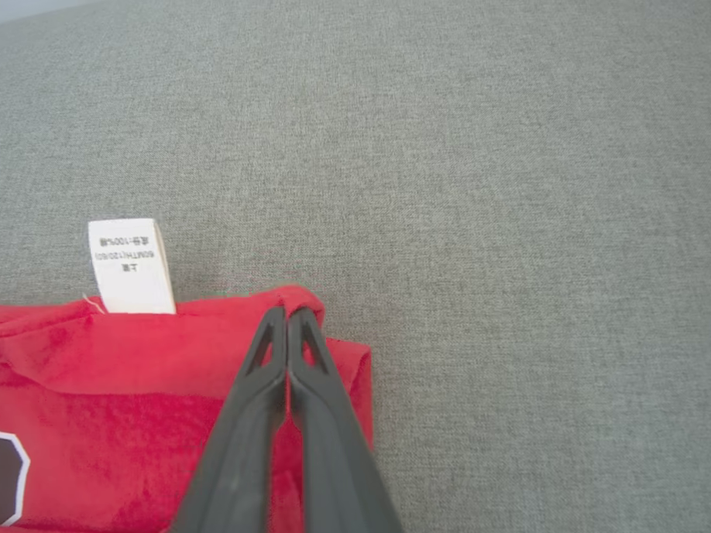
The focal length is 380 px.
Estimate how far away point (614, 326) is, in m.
0.143
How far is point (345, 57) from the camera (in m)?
0.216
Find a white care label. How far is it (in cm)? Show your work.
Position in the image: (124, 238)
Opposite edges: (95, 274), (166, 261)
Size in pixels = sqrt((166 - 95)^2 + (274 - 261)^2) = 72 px
Real size: about 2.4 cm
Depth = focal length * real size / size in pixels = 380 * 2.4 / 72 = 12.7 cm
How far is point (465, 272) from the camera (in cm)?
15.6
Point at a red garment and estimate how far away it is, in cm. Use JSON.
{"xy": [55, 401], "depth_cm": 15.6}
